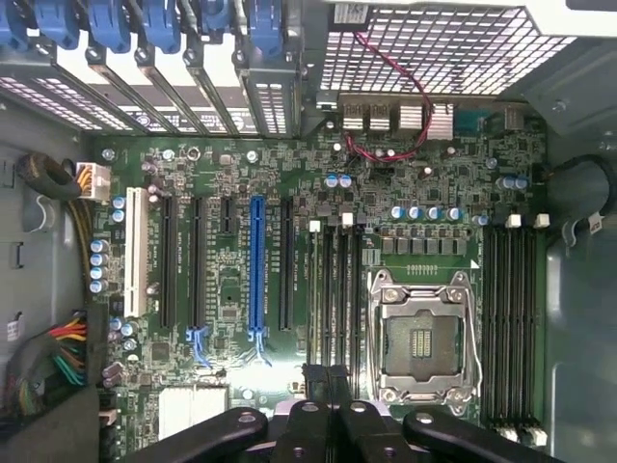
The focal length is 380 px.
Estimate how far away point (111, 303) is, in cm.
26.5
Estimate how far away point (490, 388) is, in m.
0.27
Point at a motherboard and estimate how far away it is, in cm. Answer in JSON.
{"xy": [257, 259], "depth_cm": 26.7}
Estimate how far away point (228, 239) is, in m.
0.27
